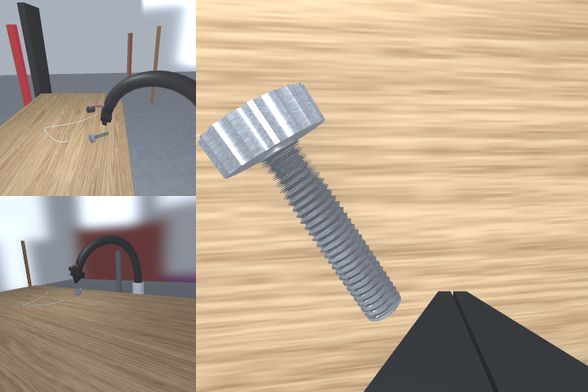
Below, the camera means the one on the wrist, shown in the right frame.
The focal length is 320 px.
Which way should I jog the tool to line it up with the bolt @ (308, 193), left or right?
left
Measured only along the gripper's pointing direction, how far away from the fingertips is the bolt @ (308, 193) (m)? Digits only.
0.040
